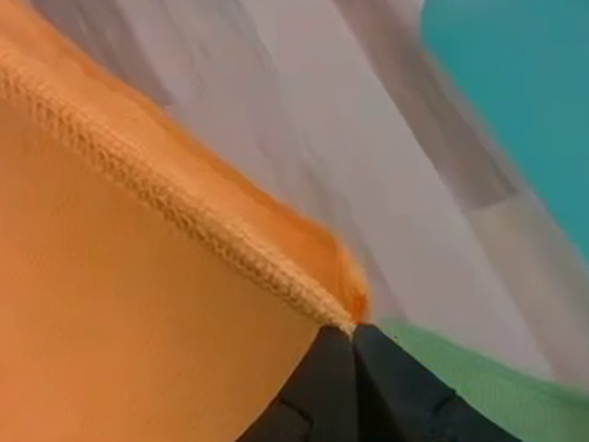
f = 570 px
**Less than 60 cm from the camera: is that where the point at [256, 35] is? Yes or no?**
yes

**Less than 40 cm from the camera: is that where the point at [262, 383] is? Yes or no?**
yes

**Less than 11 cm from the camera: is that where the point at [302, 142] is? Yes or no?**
no

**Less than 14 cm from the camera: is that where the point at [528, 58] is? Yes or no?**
no

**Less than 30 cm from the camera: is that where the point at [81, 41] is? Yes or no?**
yes

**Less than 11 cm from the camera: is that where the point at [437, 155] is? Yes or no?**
no

